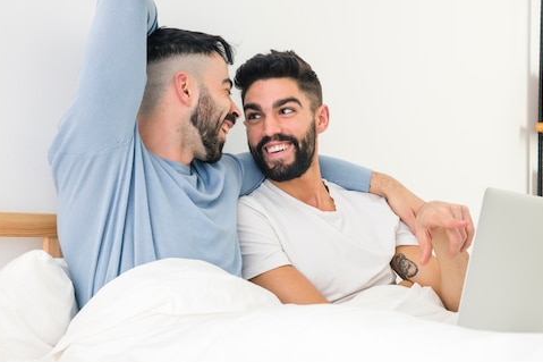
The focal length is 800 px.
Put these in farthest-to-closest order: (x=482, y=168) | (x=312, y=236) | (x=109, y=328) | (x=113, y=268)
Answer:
(x=482, y=168) > (x=312, y=236) > (x=113, y=268) > (x=109, y=328)

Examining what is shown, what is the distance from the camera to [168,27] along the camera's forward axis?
161 centimetres

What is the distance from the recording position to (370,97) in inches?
90.2

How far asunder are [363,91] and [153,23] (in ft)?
2.96

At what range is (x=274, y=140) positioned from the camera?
1734 mm

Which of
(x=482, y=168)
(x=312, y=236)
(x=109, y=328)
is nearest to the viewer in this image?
(x=109, y=328)

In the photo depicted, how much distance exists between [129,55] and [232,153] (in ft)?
1.93

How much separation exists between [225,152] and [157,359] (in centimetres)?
89

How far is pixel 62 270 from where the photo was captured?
1352mm

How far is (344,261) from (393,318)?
2.76 feet

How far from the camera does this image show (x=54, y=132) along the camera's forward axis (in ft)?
4.94

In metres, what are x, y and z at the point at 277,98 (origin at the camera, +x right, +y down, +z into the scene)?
(0.01, -0.18, 1.75)

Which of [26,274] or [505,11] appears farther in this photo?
[505,11]

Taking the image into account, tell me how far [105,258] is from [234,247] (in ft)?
0.92

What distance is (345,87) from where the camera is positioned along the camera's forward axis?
2211 millimetres

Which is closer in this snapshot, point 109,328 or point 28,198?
point 109,328

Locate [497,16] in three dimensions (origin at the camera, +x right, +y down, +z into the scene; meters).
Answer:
(0.80, -0.59, 2.84)

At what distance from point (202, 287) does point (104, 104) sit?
368 mm

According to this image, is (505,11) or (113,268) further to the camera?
(505,11)

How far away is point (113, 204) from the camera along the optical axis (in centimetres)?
137

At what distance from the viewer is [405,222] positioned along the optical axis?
6.01ft

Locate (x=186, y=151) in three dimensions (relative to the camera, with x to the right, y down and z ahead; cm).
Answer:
(-16, -6, 153)

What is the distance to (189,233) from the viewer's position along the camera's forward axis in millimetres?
1439
